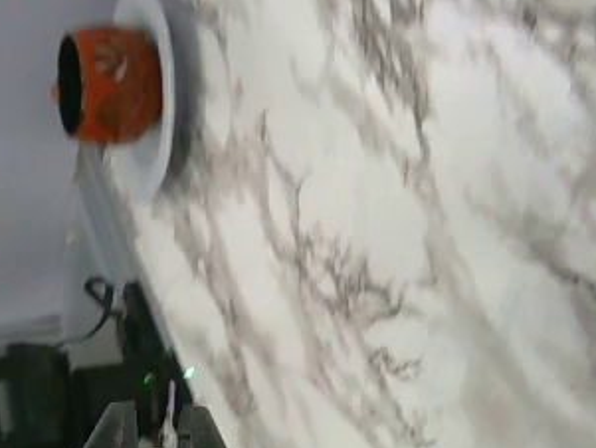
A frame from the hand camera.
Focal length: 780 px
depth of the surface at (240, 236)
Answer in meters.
The camera is 0.459 m from the surface at (240, 236).
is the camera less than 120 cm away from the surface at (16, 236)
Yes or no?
yes
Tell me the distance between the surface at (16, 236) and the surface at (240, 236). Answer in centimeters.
Roughly 44.4 cm.
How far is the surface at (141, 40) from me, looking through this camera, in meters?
Looks like 0.519 m.
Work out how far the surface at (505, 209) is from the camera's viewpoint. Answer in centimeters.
About 27.6 cm.
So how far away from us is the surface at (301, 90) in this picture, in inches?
The camera is 15.3 in from the surface at (301, 90).
